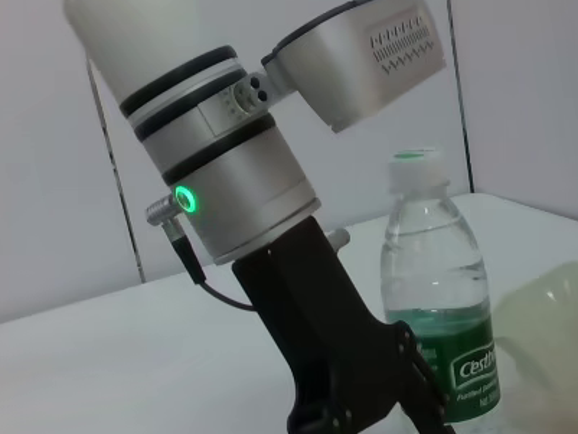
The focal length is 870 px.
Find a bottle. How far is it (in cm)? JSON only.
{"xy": [436, 283], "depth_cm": 47.0}
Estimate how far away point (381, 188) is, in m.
1.018
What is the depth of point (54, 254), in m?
0.899
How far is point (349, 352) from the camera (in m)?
0.399
